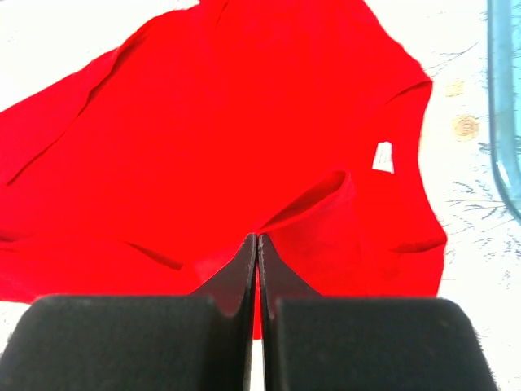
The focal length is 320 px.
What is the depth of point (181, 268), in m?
0.370
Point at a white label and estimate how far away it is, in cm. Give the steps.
Location: (383, 163)
Endpoints: (383, 142), (383, 170)
Size in the image = 170 - 142 = 28 px
Physical size ≈ 2.7 cm
Distance from the camera = focal length × physical size / size in the image = 320 × 2.7 / 28 = 30.9 cm
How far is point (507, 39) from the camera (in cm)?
28.5
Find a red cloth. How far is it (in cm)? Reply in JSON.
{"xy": [236, 120], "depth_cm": 35.4}
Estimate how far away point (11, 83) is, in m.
0.462
